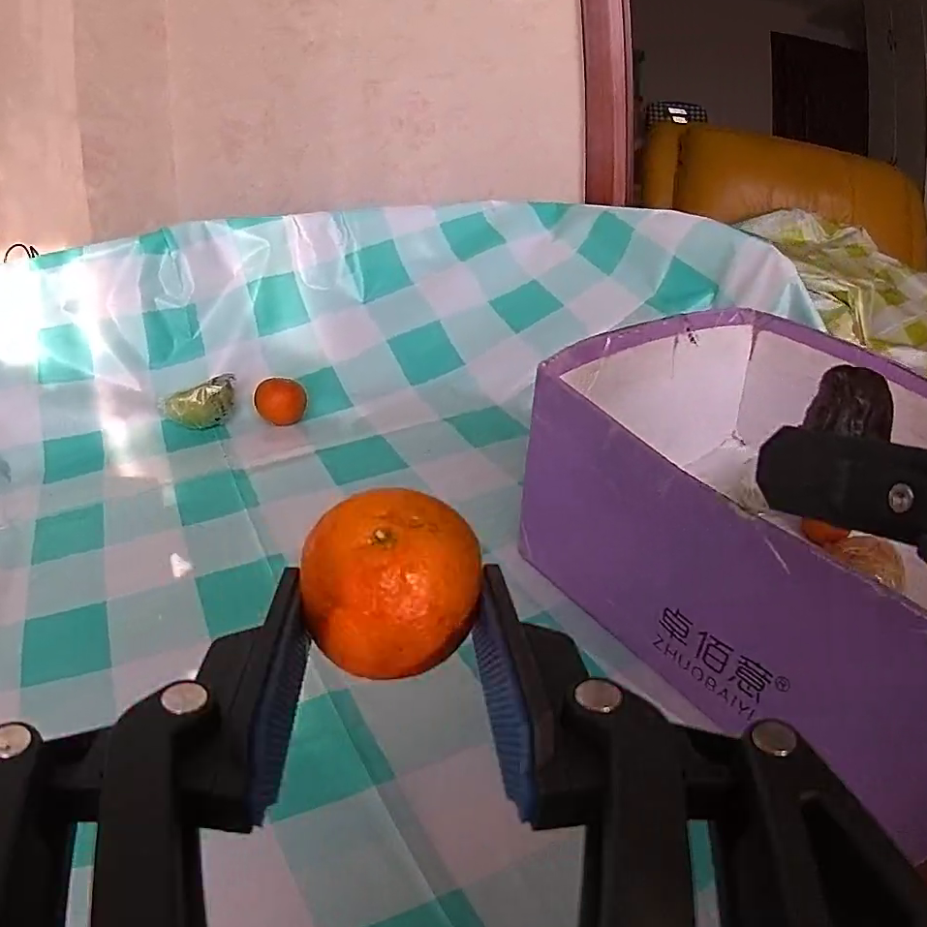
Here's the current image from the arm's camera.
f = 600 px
With the orange at (388, 564) as the destination, does the fruit at (281, 398) travel closer to the camera or farther from the camera?
Closer.
Quick check: is the orange at (388, 564) too wide for fingers that open to 7 cm? Answer yes or no.
No.
In image coordinates, must the orange at (388, 564) move up or down to reach the fruit at (281, 398)?
Up.
